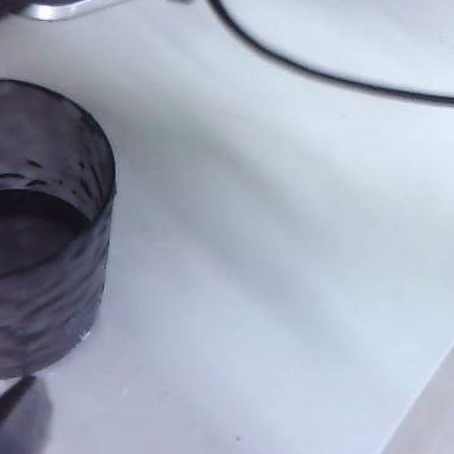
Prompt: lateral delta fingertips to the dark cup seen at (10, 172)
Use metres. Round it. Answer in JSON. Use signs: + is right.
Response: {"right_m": -0.12}

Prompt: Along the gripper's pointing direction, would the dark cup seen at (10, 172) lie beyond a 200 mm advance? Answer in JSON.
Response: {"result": false}

